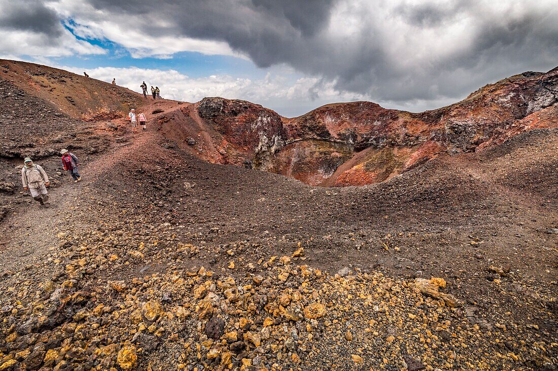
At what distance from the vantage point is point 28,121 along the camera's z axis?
14.9m

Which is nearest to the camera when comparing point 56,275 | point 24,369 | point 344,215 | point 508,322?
point 24,369

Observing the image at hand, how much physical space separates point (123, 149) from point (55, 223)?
7848 millimetres

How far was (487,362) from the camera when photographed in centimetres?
383

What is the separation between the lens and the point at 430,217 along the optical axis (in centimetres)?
905

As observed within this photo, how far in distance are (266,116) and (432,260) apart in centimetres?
2566

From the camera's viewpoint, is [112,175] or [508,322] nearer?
[508,322]

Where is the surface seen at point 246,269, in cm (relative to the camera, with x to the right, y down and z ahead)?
(-95, 250, 669)

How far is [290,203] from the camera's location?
39.7 feet

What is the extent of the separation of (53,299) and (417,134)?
29.3 m

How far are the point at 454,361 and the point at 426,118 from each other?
2901 cm

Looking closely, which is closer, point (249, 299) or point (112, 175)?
point (249, 299)

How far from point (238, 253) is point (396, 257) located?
5.02m

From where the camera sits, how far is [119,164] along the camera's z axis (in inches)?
476

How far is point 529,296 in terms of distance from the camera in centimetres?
481

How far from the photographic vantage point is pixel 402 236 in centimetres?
802

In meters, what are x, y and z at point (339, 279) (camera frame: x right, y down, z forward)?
(1.65, 2.58, 6.21)

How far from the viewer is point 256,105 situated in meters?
27.9

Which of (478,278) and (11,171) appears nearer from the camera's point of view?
(478,278)

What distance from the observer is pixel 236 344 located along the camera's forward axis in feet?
14.6

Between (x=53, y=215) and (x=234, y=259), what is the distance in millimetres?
6607

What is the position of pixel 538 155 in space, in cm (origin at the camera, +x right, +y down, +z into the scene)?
(1275, -148, 1107)

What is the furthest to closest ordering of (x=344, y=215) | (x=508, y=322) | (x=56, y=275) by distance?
1. (x=344, y=215)
2. (x=56, y=275)
3. (x=508, y=322)
